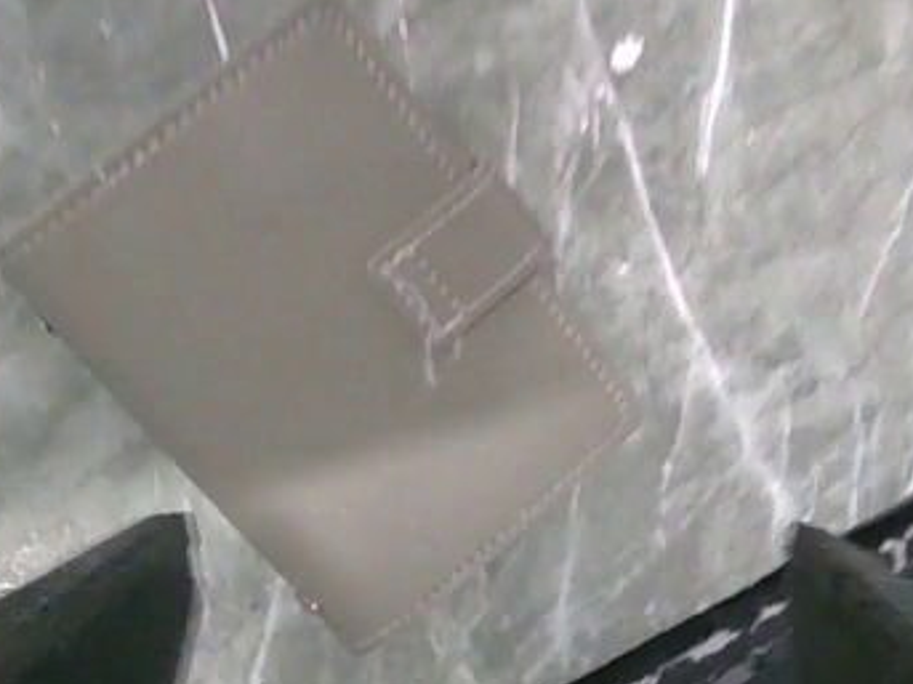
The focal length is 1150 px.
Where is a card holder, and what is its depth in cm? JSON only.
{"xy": [291, 267], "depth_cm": 20.2}
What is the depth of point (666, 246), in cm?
26.4
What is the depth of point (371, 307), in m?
0.21
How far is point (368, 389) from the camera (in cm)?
21.3
